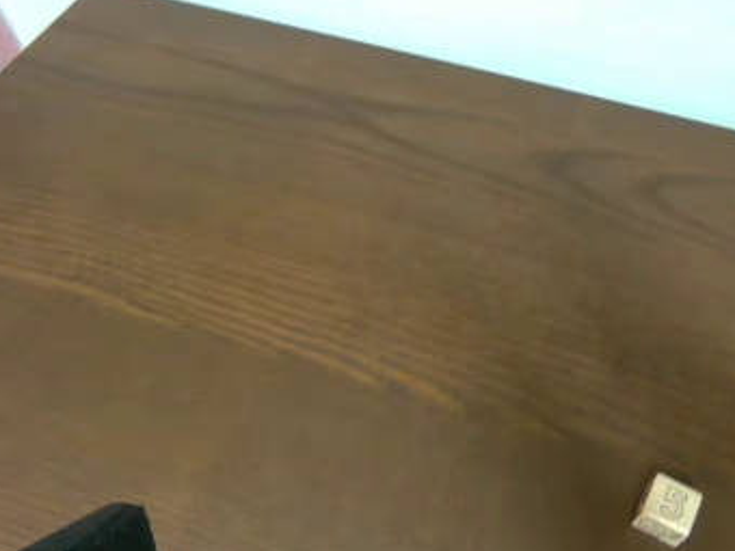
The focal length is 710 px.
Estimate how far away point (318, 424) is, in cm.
47.6
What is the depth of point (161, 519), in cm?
43.5
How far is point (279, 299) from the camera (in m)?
0.530
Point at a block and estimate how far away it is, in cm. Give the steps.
Position in the image: (671, 500)
Opposite edges: (642, 497), (692, 522)
Size in pixels = √((692 − 642)² + (522 − 497)²) = 56 px
Actual size ≈ 3.3 cm
Distance from the camera = focal length × actual size ÷ size in pixels = 710 × 3.3 ÷ 56 = 41.8 cm
